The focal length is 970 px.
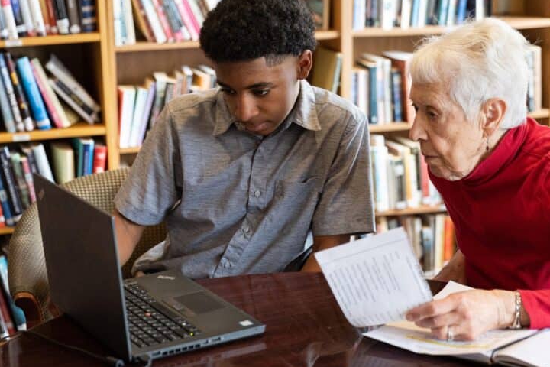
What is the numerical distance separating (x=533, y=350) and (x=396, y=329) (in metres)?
0.23

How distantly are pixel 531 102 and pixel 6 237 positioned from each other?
199cm

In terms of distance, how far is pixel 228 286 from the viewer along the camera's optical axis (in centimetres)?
180

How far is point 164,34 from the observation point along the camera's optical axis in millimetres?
3309

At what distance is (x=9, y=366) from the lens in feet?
4.98

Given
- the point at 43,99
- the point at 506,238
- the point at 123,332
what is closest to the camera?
the point at 123,332

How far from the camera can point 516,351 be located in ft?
4.61

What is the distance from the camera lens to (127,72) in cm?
352

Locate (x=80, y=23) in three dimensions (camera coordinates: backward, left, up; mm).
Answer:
(-3243, 648, 534)

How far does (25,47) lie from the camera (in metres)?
3.42

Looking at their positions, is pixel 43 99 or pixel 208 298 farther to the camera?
pixel 43 99

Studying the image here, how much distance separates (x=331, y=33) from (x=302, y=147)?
1.42 metres

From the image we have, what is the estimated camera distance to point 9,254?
7.04 feet

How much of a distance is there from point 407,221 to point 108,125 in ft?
3.92

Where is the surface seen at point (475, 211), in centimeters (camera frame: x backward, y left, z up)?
(-182, -38, -5)

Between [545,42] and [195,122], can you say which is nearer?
[195,122]

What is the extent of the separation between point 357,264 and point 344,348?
14cm

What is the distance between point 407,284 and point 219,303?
14.2 inches

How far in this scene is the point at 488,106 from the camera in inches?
68.5

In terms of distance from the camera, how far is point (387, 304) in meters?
1.52

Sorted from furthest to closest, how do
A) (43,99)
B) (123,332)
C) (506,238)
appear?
(43,99), (506,238), (123,332)

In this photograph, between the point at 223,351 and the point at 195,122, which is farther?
the point at 195,122

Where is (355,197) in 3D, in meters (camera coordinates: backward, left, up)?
(-2.05, -0.17, -0.03)
